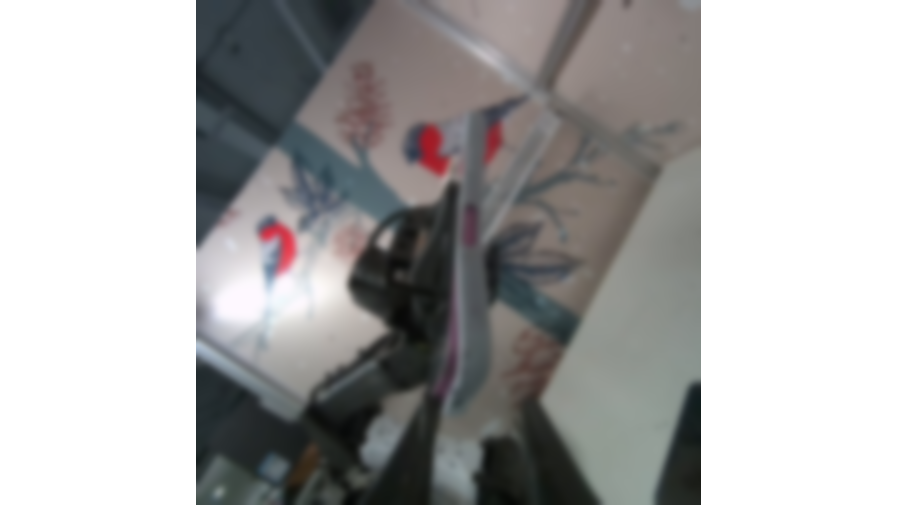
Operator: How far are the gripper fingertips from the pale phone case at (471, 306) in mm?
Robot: 32
